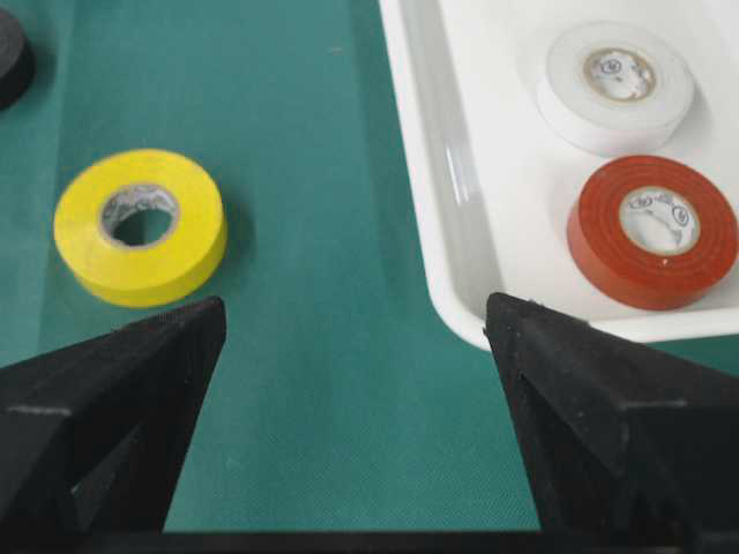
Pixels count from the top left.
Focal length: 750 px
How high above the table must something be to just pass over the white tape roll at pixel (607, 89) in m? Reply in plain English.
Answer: Its top is 0.020m up.
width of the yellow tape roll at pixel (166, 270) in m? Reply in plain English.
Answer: I'd estimate 0.071m.
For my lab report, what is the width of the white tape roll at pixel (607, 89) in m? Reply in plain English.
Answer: About 0.072m.
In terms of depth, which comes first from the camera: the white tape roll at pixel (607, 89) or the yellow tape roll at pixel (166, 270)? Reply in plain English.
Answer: Going with the yellow tape roll.
